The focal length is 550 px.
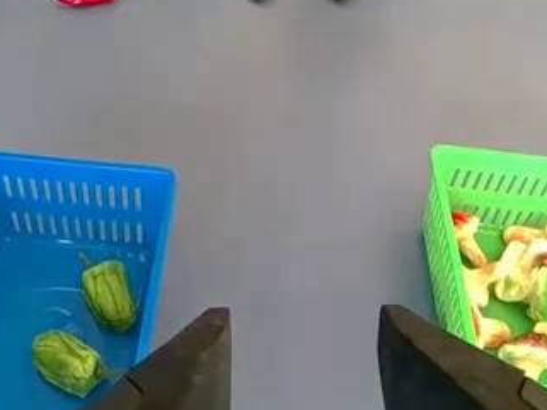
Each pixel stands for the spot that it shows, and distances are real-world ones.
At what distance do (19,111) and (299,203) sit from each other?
0.697 feet

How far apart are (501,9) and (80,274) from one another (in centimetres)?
49.5

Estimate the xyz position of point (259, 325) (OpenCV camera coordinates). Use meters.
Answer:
(-0.008, 0.066, 0.299)

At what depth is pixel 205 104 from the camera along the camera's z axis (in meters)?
0.42

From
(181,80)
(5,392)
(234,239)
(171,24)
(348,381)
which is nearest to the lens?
(5,392)

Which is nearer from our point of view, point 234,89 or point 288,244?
point 288,244

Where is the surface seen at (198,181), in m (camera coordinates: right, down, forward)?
(-0.050, -0.016, 0.367)

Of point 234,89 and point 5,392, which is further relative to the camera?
point 234,89

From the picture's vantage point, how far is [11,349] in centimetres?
26.9

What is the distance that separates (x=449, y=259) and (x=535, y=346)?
63mm

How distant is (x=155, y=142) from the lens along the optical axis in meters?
0.39

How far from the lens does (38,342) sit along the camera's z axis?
25.6 cm

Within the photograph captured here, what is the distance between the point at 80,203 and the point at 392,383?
242mm

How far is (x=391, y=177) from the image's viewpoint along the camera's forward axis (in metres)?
0.39

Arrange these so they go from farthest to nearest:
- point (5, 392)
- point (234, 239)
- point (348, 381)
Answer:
point (234, 239)
point (348, 381)
point (5, 392)

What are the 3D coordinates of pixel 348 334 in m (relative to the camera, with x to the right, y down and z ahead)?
(0.041, 0.072, 0.302)

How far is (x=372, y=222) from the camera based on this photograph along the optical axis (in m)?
0.36

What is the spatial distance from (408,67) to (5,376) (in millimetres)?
393

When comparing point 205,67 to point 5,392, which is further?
point 205,67

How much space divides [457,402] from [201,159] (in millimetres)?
323

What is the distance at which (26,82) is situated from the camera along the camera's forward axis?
41.7 cm

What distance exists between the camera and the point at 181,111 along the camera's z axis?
414 millimetres

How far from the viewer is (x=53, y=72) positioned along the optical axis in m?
0.43
